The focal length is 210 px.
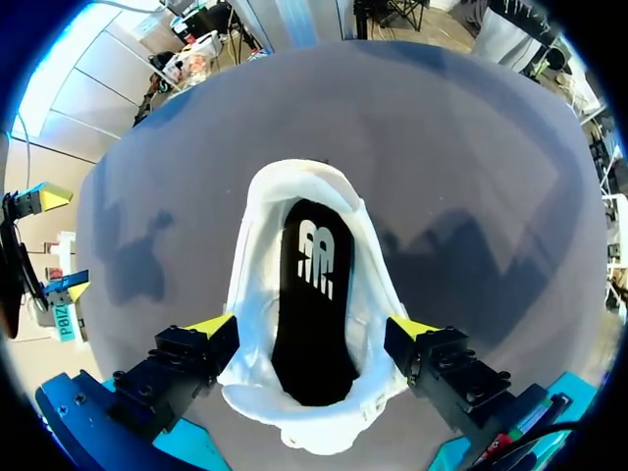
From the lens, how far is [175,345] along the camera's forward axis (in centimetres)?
6.0

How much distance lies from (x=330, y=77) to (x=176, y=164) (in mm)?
252

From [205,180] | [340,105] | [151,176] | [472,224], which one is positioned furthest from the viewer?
[151,176]

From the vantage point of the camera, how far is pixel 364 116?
0.199 meters

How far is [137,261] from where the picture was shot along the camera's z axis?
258mm

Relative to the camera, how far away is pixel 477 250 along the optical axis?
169 mm

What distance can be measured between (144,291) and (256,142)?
29.2 cm

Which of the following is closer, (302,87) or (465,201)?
(465,201)

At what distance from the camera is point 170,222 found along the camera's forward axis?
0.243 metres

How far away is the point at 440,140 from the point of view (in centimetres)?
18.1

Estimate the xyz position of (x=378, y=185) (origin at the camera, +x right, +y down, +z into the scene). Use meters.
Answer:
(0.065, -0.054, 0.193)

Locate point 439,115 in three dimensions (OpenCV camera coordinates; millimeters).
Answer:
(152, -150, 181)

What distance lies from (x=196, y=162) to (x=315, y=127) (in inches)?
6.55

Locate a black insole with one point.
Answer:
(312, 295)

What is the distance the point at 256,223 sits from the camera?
0.116 metres

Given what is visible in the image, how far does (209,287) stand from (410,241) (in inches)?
9.01

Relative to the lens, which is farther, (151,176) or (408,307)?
(151,176)

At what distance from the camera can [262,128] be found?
222 mm

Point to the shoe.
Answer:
[257,255]
